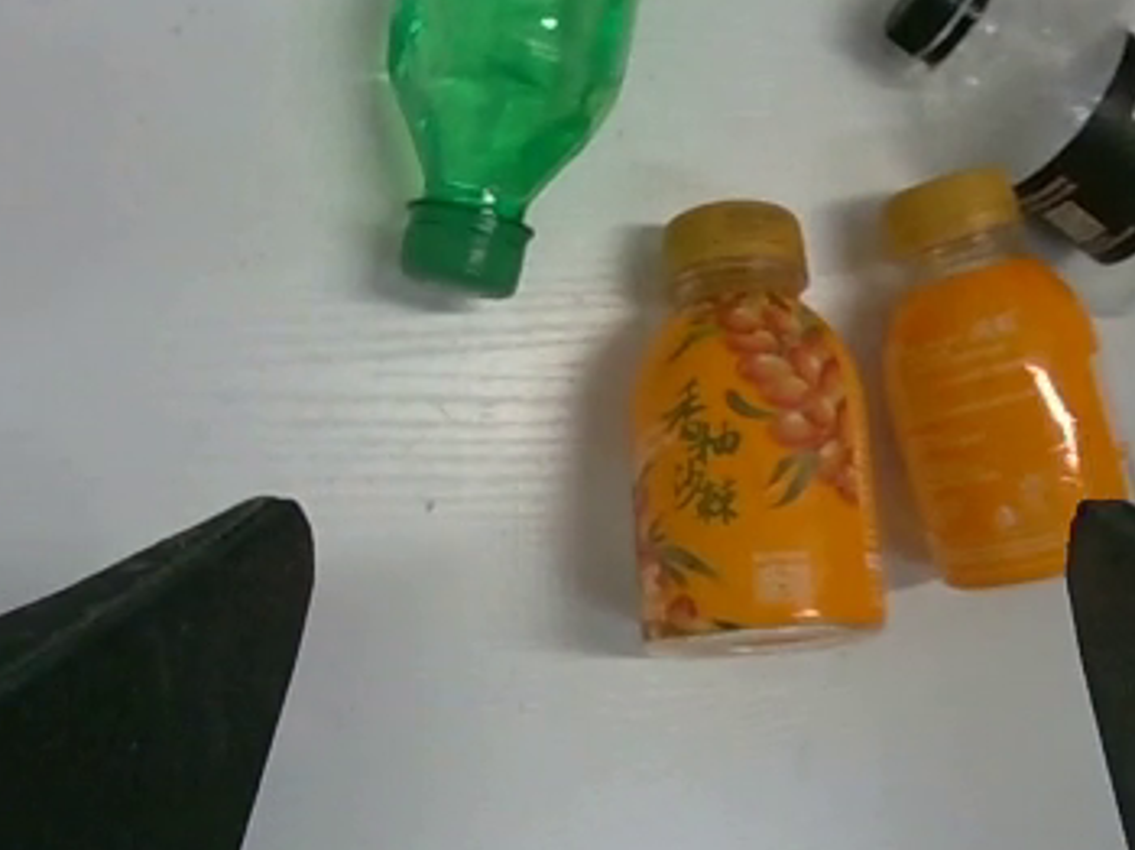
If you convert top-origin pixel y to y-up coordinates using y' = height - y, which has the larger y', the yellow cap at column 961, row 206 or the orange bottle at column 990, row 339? the yellow cap
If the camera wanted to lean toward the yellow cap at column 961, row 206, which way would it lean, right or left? right
